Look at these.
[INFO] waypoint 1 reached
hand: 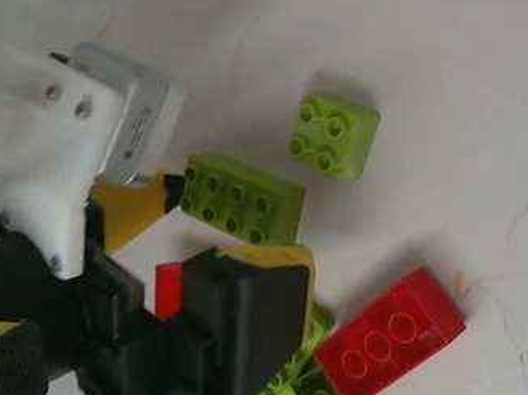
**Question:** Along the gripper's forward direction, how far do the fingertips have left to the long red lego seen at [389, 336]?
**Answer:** ~13.1 cm

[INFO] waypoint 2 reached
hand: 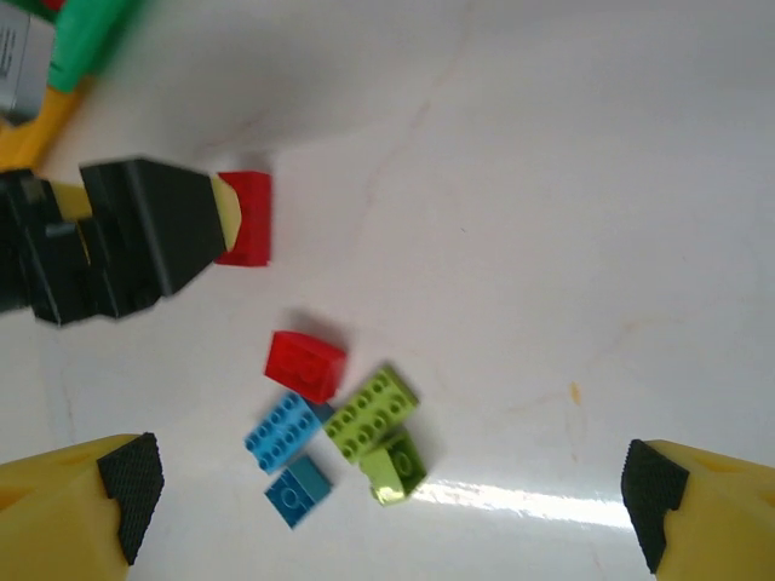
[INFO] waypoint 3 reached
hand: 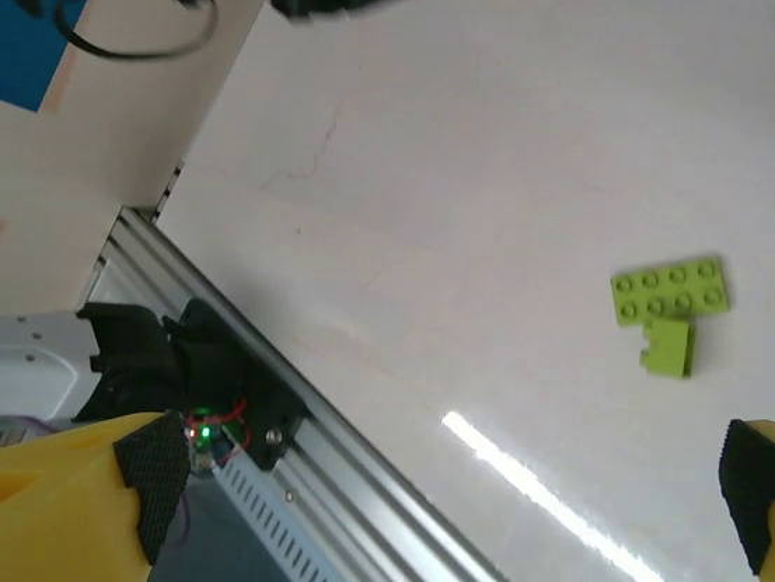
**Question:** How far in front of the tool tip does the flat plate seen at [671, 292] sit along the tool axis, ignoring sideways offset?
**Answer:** ~21.3 cm

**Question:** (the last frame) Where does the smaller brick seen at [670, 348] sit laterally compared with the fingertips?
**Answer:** right 12.1 cm

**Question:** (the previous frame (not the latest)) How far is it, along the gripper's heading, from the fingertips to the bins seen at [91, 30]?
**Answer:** ~33.5 cm

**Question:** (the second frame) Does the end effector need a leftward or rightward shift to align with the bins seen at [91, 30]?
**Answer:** left

